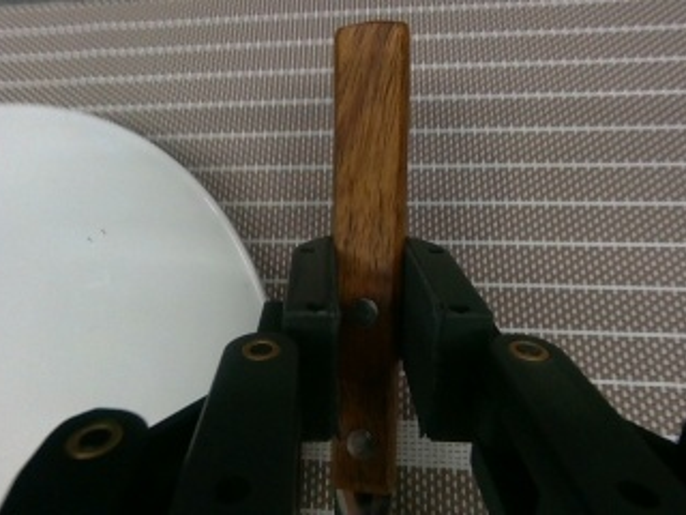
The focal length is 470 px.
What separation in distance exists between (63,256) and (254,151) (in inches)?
2.69

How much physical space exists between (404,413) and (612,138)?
0.104m

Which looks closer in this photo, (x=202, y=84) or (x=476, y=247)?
(x=476, y=247)

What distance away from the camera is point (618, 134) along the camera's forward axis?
0.145m

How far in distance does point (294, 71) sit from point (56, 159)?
0.273 ft

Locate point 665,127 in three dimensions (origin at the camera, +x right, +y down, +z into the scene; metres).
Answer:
(0.097, -0.039, 0.145)

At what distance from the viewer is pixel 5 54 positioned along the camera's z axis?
0.174m

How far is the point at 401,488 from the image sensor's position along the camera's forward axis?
119 mm

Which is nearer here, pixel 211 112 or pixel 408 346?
pixel 408 346

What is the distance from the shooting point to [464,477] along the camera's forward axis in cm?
11.8

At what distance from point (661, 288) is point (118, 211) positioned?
157mm

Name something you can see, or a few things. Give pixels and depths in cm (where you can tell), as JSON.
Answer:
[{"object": "white plate", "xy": [28, 322], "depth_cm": 13.5}, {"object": "striped placemat", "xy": [564, 162], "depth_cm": 14.3}, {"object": "wooden utensil handle", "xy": [371, 129]}]

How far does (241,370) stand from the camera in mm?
64

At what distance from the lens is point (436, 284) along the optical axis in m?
0.080

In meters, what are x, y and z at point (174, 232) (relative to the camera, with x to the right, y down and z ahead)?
(-0.049, -0.007, 0.132)

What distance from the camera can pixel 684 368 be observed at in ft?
0.404

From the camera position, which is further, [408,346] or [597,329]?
[597,329]

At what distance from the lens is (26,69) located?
0.171m
